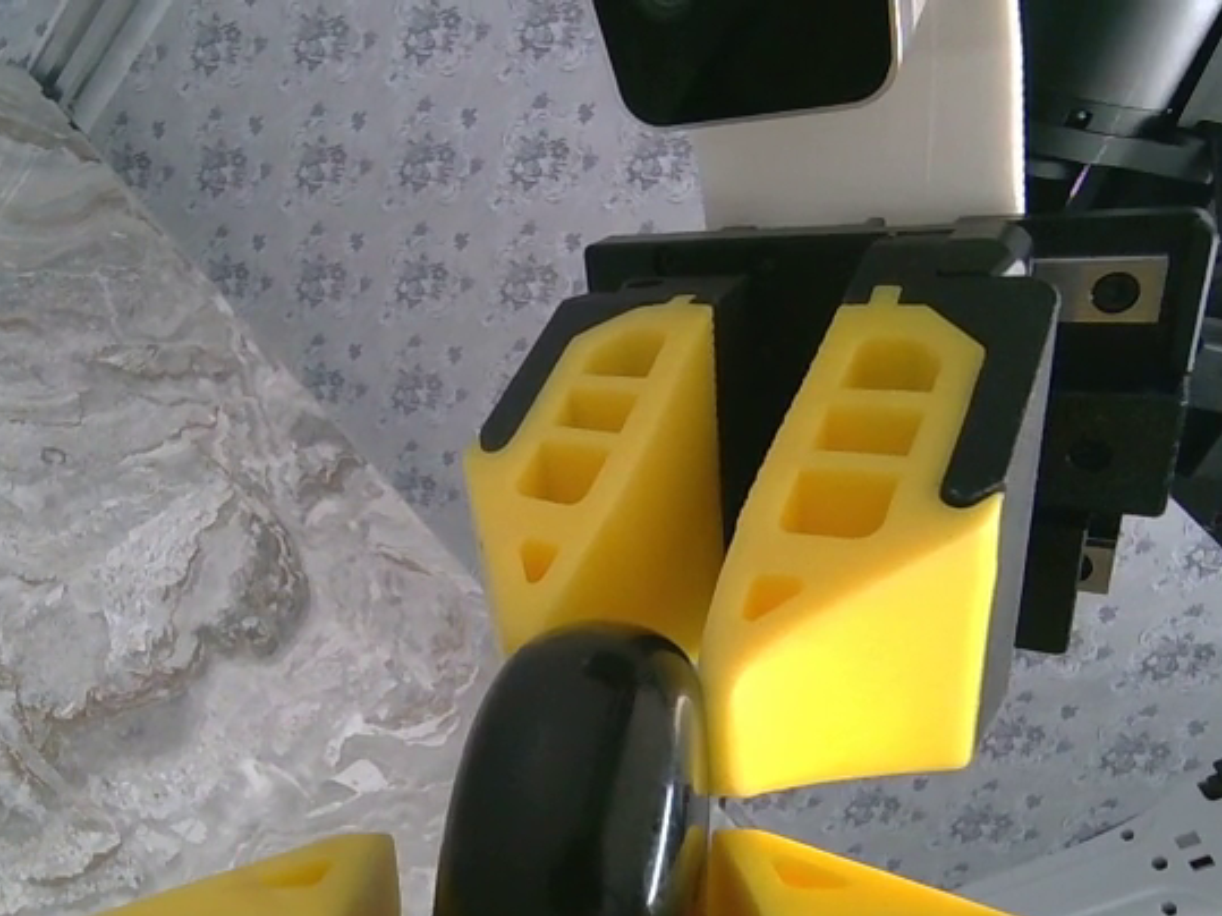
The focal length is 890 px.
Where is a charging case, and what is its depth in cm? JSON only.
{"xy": [572, 862], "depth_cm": 6.9}
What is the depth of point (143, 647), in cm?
43.4
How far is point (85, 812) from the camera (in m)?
0.366
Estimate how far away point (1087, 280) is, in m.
0.132
